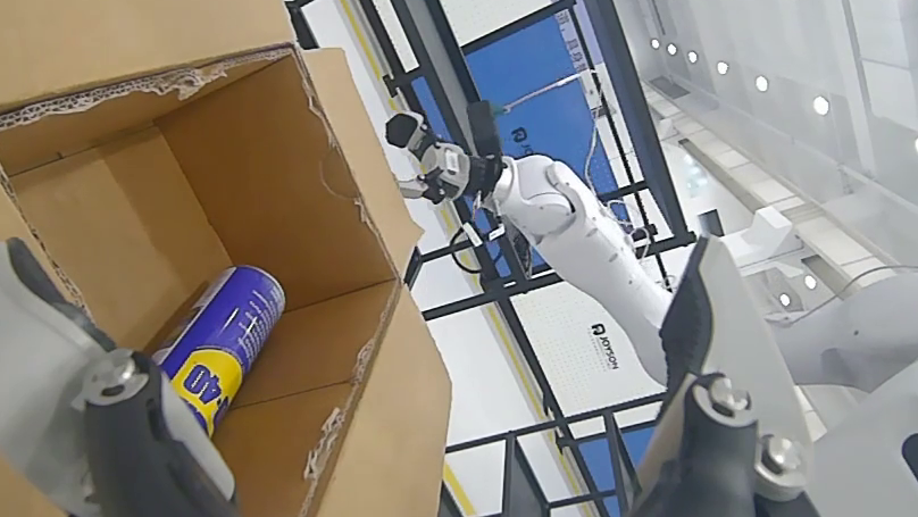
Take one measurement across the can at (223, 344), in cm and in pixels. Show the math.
Actual span ≈ 5.6 cm
Edges: (186, 321), (253, 363)
Apparent span = √((253 − 186)² + (363 − 321)²) = 79 px
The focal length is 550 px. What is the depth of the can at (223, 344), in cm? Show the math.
Distance from the camera = focal length × actual span ÷ apparent span = 550 × 5.6 ÷ 79 = 39.0 cm
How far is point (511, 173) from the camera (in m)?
0.733
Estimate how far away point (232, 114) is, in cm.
46.2
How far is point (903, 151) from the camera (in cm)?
446.9
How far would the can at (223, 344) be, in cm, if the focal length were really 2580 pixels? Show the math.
Distance from the camera = focal length × actual span ÷ apparent span = 2580 × 5.6 ÷ 79 = 182.9 cm
